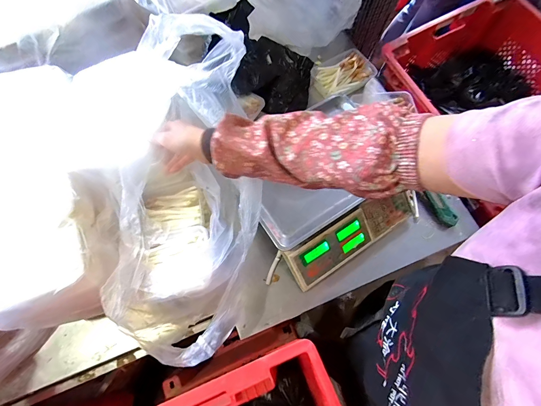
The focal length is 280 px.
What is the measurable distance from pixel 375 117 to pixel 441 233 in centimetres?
47.8

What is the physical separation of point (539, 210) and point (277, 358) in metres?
0.42

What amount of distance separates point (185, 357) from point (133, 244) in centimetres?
21.7

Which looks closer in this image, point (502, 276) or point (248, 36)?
point (502, 276)

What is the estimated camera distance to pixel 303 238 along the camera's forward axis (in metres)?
0.54

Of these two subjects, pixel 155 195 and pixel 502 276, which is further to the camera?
pixel 155 195

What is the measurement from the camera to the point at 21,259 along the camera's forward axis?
0.42 meters

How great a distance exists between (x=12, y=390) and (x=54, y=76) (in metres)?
0.61

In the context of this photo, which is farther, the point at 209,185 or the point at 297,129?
the point at 209,185

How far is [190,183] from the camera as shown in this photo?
1.932ft

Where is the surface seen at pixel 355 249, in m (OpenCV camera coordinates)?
(0.182, 0.100, 0.602)

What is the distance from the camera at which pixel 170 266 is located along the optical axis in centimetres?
48.9

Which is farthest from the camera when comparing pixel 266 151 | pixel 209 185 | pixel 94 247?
pixel 209 185

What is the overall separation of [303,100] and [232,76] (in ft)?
1.28

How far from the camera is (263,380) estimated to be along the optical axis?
47.0cm

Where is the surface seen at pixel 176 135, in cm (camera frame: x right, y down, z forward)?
(-14.1, -10.0, 41.9)

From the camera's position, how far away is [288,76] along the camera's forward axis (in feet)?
2.54

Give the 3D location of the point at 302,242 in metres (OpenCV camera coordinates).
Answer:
(0.062, 0.076, 0.545)

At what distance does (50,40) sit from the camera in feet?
1.86

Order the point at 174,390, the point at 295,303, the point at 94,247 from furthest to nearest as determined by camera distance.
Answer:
the point at 174,390 > the point at 295,303 > the point at 94,247

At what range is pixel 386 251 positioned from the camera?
63.6 centimetres

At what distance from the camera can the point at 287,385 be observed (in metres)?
0.60

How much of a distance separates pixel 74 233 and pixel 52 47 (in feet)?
1.34
